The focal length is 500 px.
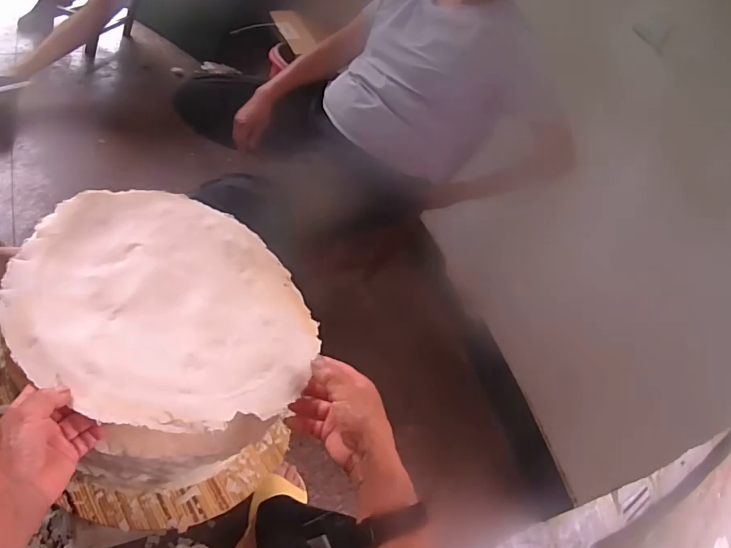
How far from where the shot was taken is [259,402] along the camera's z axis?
45.1 centimetres

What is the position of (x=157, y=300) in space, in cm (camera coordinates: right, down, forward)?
(-22.1, 2.6, 49.8)

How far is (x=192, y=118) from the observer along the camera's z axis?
3.430 feet

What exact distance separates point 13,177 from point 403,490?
118.2 cm

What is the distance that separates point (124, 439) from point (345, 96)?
31.43 inches

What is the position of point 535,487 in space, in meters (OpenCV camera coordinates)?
(0.477, 0.534, 1.179)

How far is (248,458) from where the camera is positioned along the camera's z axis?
24.17 inches

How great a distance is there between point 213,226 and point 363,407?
0.312 metres

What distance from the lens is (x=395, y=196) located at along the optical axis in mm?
1233

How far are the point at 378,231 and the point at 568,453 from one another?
780 millimetres

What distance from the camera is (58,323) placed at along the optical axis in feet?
1.381

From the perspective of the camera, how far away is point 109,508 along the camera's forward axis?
0.481 m

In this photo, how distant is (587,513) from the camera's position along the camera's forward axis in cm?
131.8

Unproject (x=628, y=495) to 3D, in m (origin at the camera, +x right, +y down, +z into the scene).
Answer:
(1.110, 0.811, 1.654)

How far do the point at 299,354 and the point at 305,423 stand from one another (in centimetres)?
7.6

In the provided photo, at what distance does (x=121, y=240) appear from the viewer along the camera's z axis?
0.530 metres

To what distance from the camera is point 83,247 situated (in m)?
0.494
